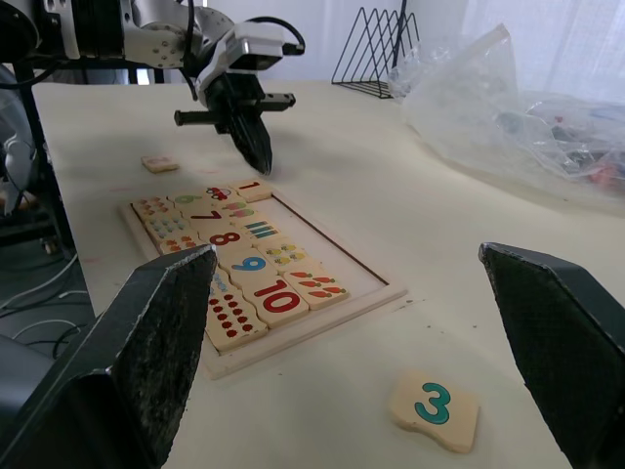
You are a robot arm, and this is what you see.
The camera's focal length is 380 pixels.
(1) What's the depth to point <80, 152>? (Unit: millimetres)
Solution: 408 millimetres
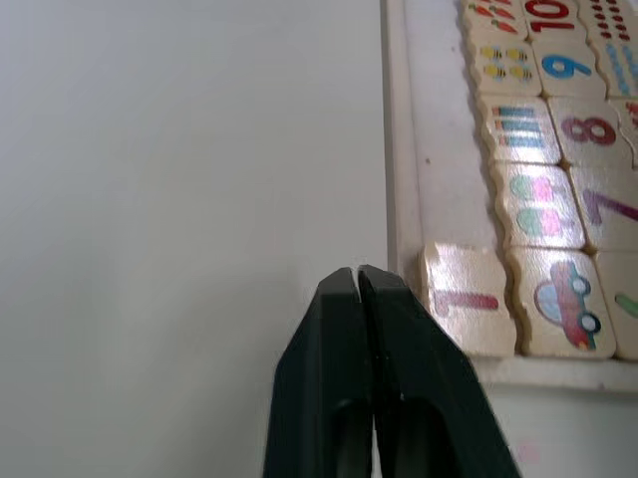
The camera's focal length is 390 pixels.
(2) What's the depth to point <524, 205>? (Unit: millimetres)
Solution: 141 millimetres
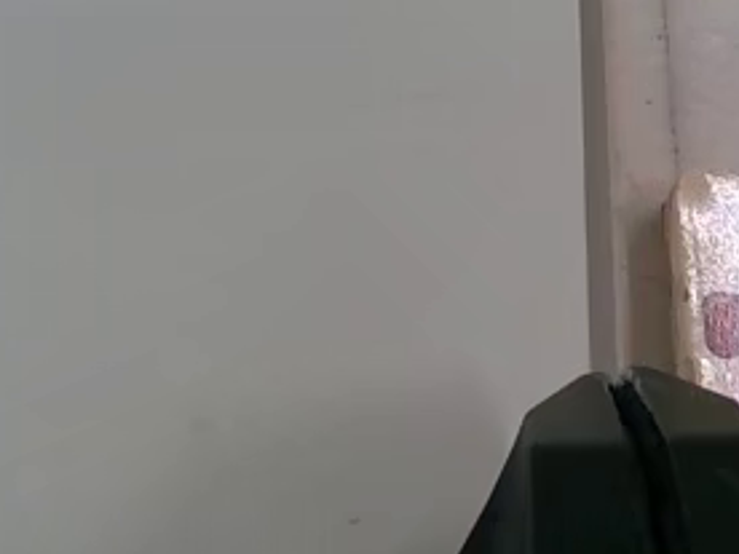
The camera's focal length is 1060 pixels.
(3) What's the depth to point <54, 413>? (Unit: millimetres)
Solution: 127 millimetres
